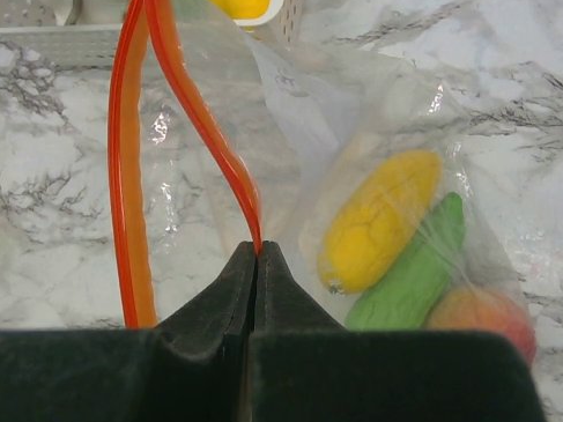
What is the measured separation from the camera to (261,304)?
94 millimetres

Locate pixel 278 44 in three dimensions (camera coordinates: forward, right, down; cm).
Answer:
(36.5, -0.3, -13.6)

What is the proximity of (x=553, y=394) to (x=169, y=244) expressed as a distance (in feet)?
1.017

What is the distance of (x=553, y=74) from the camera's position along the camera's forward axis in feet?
1.104

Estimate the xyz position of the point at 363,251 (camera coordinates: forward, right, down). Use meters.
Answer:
(0.274, 0.049, 0.024)

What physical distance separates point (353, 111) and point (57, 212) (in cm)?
30.4

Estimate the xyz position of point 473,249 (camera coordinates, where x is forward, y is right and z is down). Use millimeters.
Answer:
(330, 139, 28)

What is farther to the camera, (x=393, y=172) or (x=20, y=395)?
(x=393, y=172)

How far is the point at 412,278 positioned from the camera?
0.909 feet

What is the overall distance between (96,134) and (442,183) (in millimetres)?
332

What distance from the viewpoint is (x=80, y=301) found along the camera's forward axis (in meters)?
0.420

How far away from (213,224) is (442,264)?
195 mm

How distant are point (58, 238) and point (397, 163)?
1.082 feet

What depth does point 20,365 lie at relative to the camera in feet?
0.108

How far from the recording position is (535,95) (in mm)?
337

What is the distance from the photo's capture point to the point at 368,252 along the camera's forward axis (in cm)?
27.4

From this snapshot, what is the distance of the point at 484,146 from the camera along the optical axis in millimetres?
341

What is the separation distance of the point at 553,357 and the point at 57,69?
52.8 centimetres

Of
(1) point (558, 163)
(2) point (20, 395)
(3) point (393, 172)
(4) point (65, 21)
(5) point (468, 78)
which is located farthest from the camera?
(4) point (65, 21)

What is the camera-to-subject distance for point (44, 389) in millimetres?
32

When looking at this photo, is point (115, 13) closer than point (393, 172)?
No

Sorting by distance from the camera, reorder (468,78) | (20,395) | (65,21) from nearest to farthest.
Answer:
(20,395) → (468,78) → (65,21)

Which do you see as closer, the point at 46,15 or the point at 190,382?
the point at 190,382
